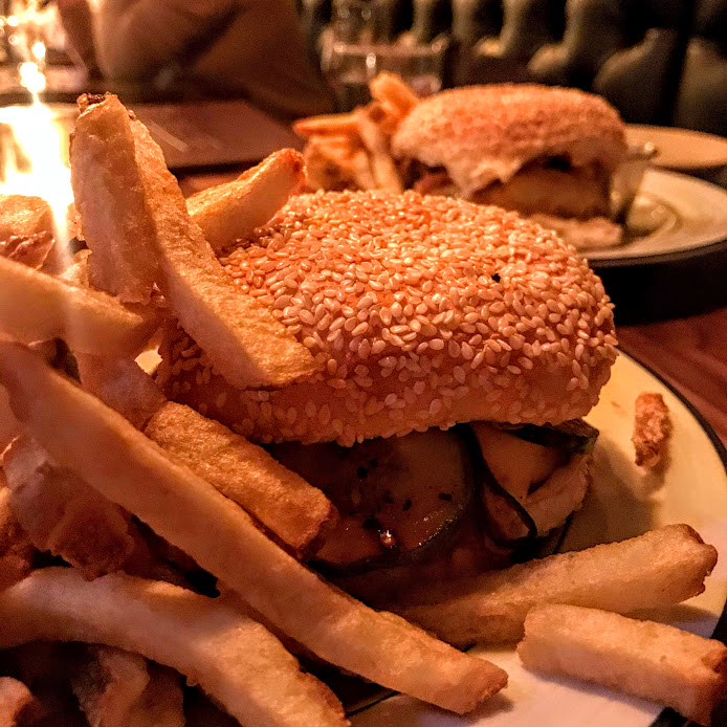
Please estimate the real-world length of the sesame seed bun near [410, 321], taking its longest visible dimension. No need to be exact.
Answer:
11 cm
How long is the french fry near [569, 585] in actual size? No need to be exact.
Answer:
7 cm
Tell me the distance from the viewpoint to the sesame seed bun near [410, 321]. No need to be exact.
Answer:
28 cm
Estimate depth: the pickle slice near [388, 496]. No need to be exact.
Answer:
29 cm
